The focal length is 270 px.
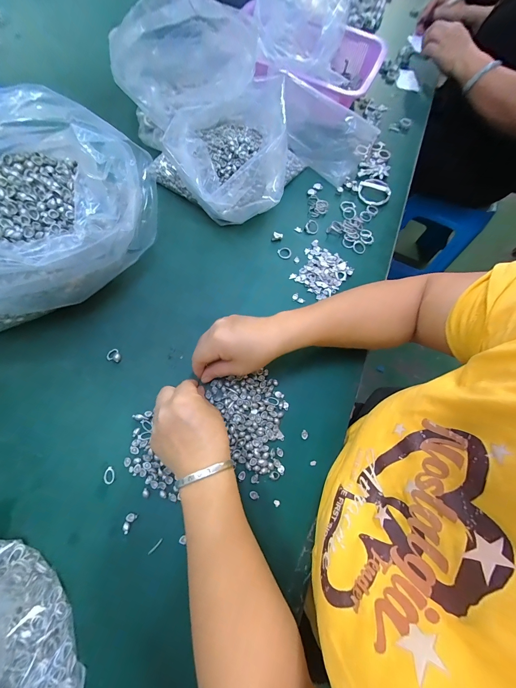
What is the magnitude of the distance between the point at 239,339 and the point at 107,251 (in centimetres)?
19.3

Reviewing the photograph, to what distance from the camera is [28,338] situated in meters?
0.35

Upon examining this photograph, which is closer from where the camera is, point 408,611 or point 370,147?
point 408,611

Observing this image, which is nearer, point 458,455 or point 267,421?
point 458,455

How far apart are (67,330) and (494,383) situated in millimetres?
458

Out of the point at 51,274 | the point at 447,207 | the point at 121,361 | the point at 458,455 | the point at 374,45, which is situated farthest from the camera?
the point at 447,207

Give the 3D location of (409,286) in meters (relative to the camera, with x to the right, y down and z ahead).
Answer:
(0.173, -0.066, 0.310)

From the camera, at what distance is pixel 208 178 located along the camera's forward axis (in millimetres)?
408

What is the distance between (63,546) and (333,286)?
0.46 metres

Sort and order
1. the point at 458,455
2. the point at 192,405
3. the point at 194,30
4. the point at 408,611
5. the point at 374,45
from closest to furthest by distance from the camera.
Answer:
the point at 408,611 < the point at 458,455 < the point at 192,405 < the point at 194,30 < the point at 374,45

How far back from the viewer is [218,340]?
294 millimetres

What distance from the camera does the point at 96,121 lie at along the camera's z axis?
0.31m

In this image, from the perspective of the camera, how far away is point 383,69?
59.1 centimetres

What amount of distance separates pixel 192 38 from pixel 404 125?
41.9cm

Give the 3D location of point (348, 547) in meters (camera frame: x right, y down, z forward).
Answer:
(0.069, 0.155, 0.206)

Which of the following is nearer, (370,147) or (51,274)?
(51,274)

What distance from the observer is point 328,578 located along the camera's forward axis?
0.647ft

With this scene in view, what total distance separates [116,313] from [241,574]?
0.34 meters

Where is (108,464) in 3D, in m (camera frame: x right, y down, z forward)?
(-0.173, 0.139, 0.312)

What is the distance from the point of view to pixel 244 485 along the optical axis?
31.6cm

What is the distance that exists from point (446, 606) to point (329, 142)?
24.98 inches

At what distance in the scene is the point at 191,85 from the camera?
0.47 metres

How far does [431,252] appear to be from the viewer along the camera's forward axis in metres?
1.26
